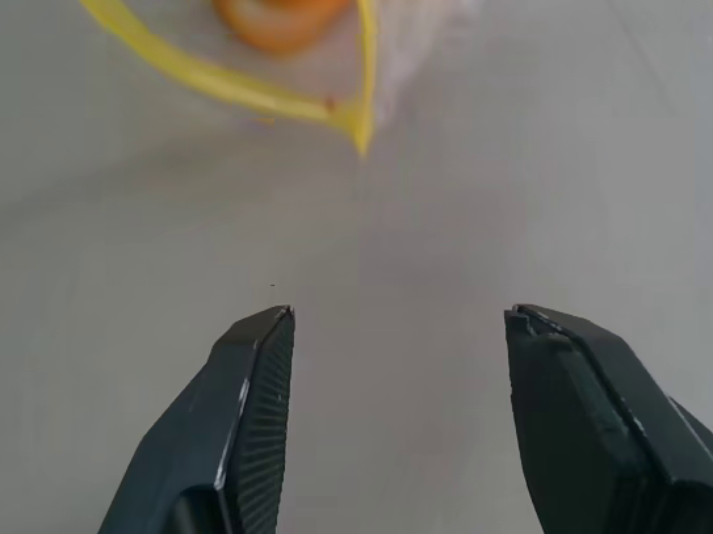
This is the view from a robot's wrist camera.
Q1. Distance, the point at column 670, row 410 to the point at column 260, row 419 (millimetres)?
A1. 51

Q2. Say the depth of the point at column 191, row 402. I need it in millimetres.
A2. 65

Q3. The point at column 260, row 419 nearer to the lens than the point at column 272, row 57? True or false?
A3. True.

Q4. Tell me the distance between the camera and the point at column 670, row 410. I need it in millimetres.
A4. 62

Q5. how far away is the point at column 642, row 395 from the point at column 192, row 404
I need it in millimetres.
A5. 56

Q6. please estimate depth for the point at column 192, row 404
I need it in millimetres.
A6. 65

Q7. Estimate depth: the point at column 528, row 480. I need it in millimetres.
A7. 80

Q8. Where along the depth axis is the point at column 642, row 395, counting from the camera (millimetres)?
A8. 64

